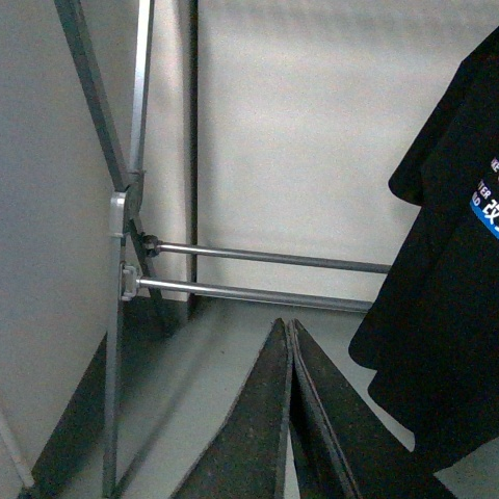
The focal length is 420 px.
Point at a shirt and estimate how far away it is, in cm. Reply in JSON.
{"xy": [491, 240], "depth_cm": 58.7}
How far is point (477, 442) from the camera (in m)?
0.580
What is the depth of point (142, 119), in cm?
96.8
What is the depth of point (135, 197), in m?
0.990
